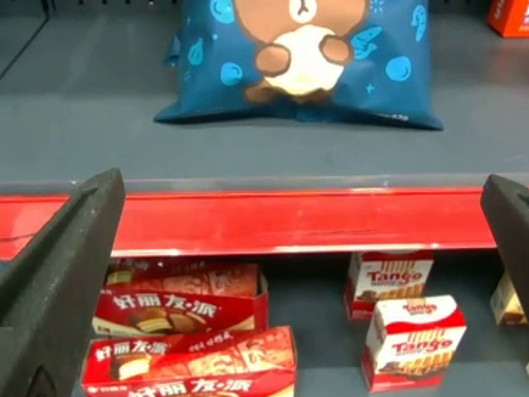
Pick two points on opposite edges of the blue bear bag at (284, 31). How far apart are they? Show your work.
Real size ~ 17.2 cm
Edges: (180, 29), (427, 35)
Size in the image = sqrt((427 - 180)**2 + (35 - 29)**2) = 247 px
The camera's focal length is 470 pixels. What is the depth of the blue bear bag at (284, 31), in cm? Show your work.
Distance = focal length * real size / size in the image = 470 * 17.2 / 247 = 32.7 cm
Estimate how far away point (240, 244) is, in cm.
30.5
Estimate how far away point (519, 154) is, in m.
0.328
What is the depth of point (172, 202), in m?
0.292
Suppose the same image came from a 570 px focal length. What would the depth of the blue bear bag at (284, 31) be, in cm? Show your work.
Distance = focal length * real size / size in the image = 570 * 17.2 / 247 = 39.7 cm
